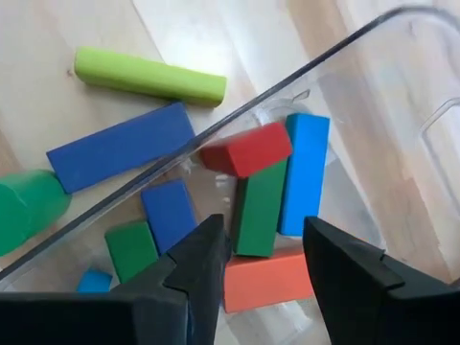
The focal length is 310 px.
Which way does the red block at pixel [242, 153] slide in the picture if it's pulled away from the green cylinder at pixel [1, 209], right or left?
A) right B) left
A)
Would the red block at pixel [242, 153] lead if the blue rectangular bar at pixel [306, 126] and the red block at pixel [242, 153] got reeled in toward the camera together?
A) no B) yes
B)
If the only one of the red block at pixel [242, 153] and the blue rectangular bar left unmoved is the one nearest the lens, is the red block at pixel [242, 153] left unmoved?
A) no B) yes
B)
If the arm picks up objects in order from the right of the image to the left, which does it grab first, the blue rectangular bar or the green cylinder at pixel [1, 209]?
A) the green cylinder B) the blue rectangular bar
B)
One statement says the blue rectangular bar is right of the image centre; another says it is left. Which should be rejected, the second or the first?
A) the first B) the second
B)
